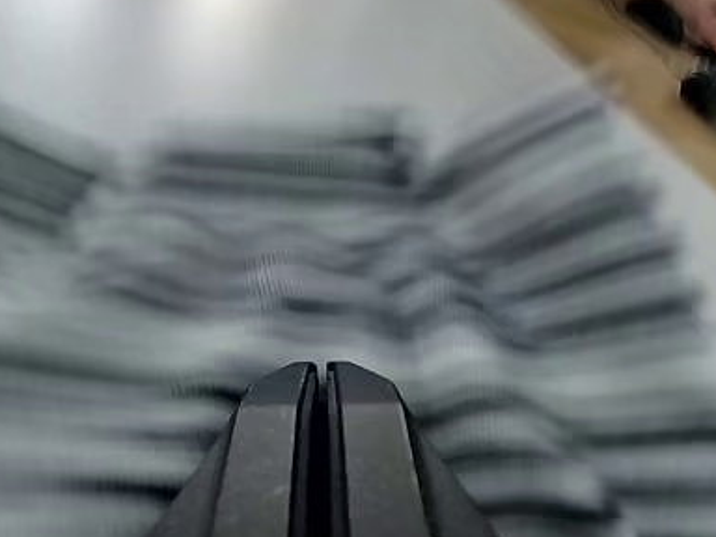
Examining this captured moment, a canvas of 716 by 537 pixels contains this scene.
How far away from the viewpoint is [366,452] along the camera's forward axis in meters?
0.067

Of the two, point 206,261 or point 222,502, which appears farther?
point 206,261

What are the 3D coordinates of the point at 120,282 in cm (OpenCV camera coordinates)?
(-5.1, 0.3, 12.0)

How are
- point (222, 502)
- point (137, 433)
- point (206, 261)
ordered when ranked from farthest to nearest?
point (206, 261) > point (137, 433) > point (222, 502)

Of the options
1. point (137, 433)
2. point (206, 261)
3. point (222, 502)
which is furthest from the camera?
point (206, 261)

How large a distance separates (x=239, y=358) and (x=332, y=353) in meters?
0.020

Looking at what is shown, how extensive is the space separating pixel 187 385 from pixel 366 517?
0.058 m

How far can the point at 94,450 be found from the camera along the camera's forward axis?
8.7 cm

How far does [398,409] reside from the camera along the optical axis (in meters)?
0.074

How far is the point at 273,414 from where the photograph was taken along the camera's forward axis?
76 mm

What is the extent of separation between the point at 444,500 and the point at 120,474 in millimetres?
53

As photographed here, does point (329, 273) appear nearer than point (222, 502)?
No

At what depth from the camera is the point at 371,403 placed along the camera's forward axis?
75 mm

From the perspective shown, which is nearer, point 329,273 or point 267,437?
point 267,437

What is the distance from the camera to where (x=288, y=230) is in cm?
15.8

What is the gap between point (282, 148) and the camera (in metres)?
0.188

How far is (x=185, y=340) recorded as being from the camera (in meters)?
0.114

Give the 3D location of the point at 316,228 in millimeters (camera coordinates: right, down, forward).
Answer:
(-12, -11, 164)

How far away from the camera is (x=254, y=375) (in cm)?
10.9

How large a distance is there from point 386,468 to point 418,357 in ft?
0.206

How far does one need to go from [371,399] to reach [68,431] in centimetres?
5.1

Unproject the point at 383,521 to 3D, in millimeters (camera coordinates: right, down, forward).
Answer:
(3, 27, 58)

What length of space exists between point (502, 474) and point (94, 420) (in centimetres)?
7.7
